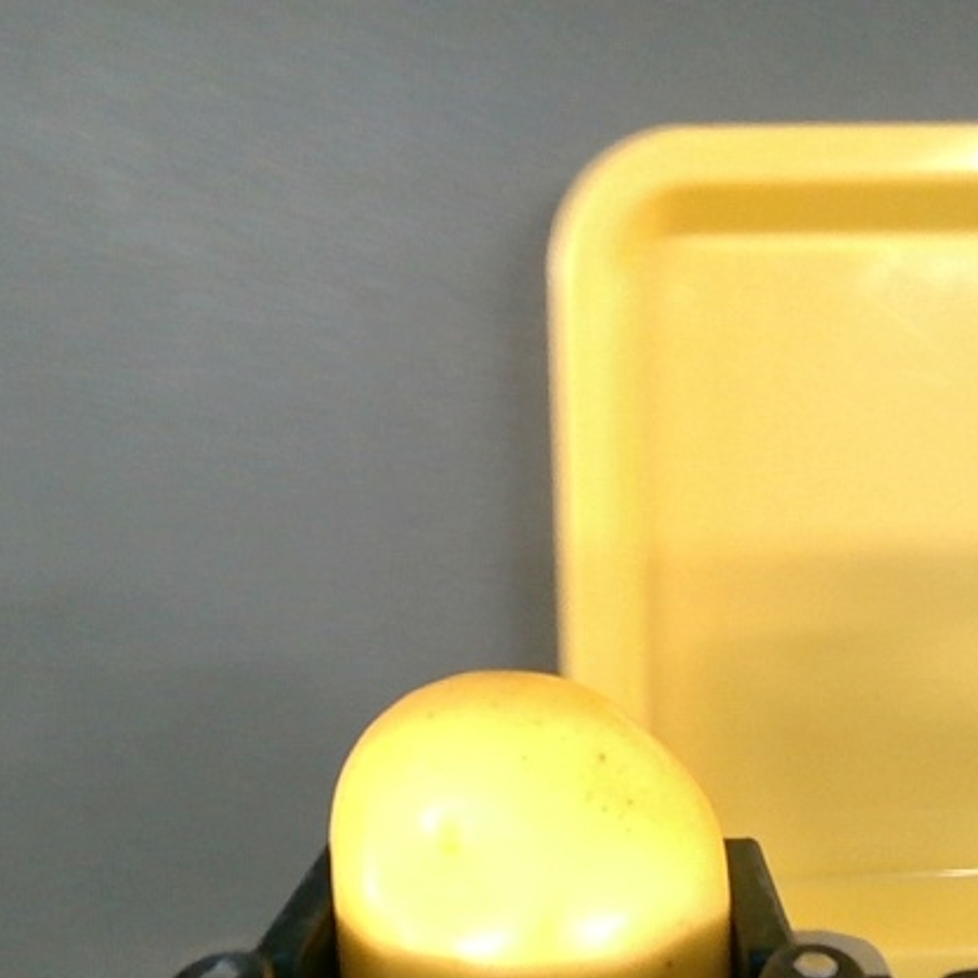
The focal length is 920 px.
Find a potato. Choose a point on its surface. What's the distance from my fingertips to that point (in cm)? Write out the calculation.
Where the fingertips would meet: pixel (545, 923), depth ≈ 16.4 cm
Potato: pixel (525, 887), depth ≈ 13.0 cm
Forward = object depth - fingertip depth = 13.0 - 16.4 = -3.4 cm
Right of the fingertips ≈ -0.1 cm
Down from the fingertips ≈ -1.8 cm
Distance = √(forward² + right² + down²) = √((-3.4)² + (-0.1)² + (-1.8)²) = 3.8 cm
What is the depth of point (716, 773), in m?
0.310
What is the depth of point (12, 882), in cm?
31.6
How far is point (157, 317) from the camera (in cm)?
27.9
